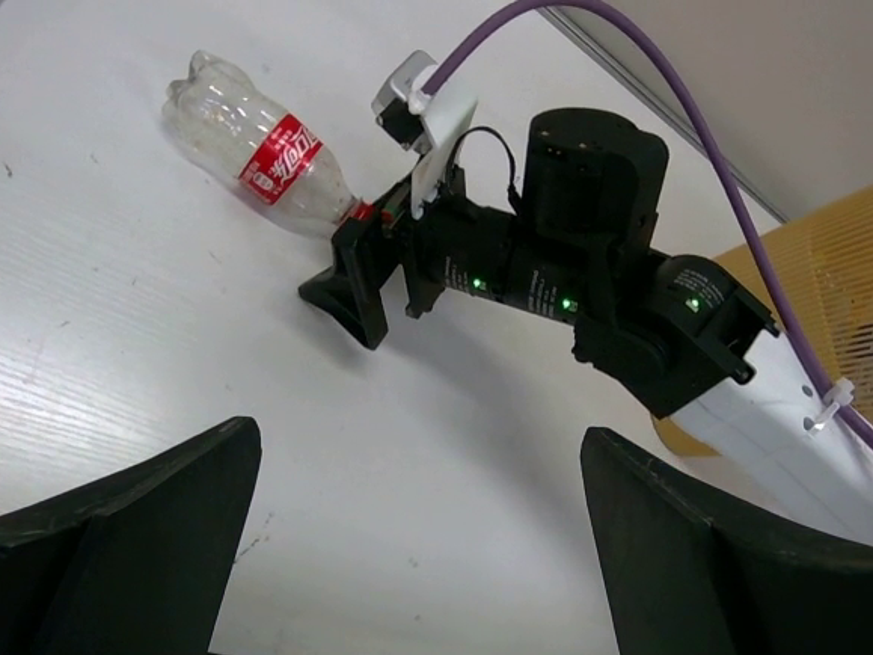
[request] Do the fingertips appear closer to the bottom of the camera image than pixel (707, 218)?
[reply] yes
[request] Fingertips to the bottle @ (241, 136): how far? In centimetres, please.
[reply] about 31.7 centimetres
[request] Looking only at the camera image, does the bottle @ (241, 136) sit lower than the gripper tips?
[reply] no
